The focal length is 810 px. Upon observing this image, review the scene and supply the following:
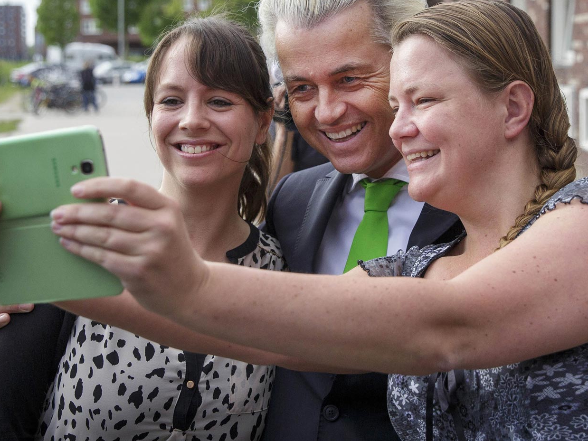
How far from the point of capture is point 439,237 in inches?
81.1

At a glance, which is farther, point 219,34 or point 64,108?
point 64,108

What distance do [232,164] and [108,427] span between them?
74 cm

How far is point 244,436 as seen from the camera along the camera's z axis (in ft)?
6.88

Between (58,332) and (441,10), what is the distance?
1203 millimetres

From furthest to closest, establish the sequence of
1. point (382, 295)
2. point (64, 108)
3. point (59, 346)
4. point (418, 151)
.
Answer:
1. point (64, 108)
2. point (59, 346)
3. point (418, 151)
4. point (382, 295)

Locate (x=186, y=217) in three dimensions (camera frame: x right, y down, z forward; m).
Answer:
(-0.30, -0.01, 2.27)

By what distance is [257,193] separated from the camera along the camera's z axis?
2.60 m

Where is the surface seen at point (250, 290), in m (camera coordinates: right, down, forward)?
(-0.06, 0.10, 1.20)

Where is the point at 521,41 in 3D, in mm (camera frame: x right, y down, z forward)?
(460, -362, 1605)

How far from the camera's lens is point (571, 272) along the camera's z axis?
133 centimetres

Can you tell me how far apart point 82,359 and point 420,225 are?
0.91 meters

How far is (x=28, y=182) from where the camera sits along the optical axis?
1.19 m

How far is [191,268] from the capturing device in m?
1.14

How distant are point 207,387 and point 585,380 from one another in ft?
3.16

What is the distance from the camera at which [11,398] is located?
6.53 ft

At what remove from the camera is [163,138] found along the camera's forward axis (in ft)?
7.19

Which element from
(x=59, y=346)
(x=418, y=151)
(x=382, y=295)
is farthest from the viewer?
(x=59, y=346)

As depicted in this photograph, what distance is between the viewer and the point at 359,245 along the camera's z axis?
7.60 feet

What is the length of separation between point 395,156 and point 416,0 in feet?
1.55

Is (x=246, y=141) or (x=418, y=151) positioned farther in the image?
(x=246, y=141)

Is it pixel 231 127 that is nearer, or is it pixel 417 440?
pixel 417 440

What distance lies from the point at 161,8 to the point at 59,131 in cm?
8058
